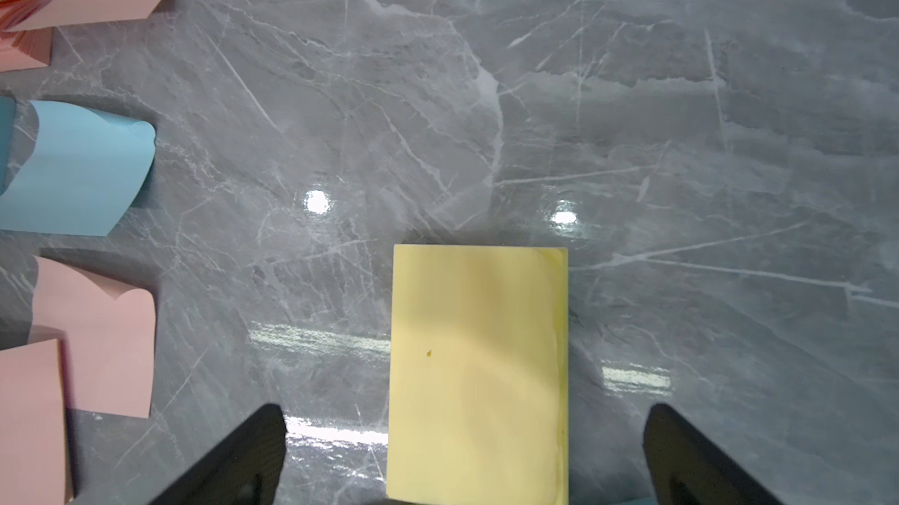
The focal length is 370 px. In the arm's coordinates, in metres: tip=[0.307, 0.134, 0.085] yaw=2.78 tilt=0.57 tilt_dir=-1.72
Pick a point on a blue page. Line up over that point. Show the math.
Blue page: at (74, 189)
Spot straight below the gripper: (486, 361)
Gap right in the image ≈ -0.217 m
Gap up in the image ≈ 0.071 m
Image right, in the arm's axes = (cos(yaw), sin(yaw)) = (cos(2.78), sin(2.78)) = (-0.935, 0.354)
Image up, in the arm's axes = (-sin(yaw), cos(yaw)) = (-0.354, -0.935)
Move = gap right × image right + gap up × image up = -0.217 × (-0.935, 0.354) + 0.071 × (-0.354, -0.935) = (0.178, -0.143) m
Target = tip + move = (0.307, 0.134) + (0.178, -0.143) = (0.485, -0.009) m
Distance to move = √(0.178² + (-0.143)²) = 0.228 m
Lined up before moving (within 0.02 m)? 0.228 ≥ 0.02, so no
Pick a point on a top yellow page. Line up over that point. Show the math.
Top yellow page: at (478, 391)
Spot straight below the gripper: (486, 361)
Gap right in the image ≈ -0.003 m
Gap up in the image ≈ -0.012 m
Image right, in the arm's axes = (cos(yaw), sin(yaw)) = (cos(2.78), sin(2.78)) = (-0.935, 0.354)
Image up, in the arm's axes = (-sin(yaw), cos(yaw)) = (-0.354, -0.935)
Move = gap right × image right + gap up × image up = -0.003 × (-0.935, 0.354) + (-0.012) × (-0.354, -0.935) = (0.007, 0.010) m
Target = tip + move = (0.307, 0.134) + (0.007, 0.010) = (0.314, 0.144) m
Distance to move = √(0.007² + 0.010²) = 0.012 m
Lined up before moving (within 0.02 m)? 0.012 < 0.02, so yes
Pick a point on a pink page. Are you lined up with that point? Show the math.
Pink page: at (88, 310)
Spot straight below the gripper: (486, 361)
Gap right in the image ≈ -0.214 m
Gap up in the image ≈ 0.011 m
Image right, in the arm's axes = (cos(yaw), sin(yaw)) = (cos(2.78), sin(2.78)) = (-0.935, 0.354)
Image up, in the arm's axes = (-sin(yaw), cos(yaw)) = (-0.354, -0.935)
Move = gap right × image right + gap up × image up = -0.214 × (-0.935, 0.354) + 0.011 × (-0.354, -0.935) = (0.196, -0.086) m
Target = tip + move = (0.307, 0.134) + (0.196, -0.086) = (0.503, 0.048) m
Distance to move = √(0.196² + (-0.086)²) = 0.214 m
Lined up (within 0.02 m)? 0.214 ≥ 0.02, so no
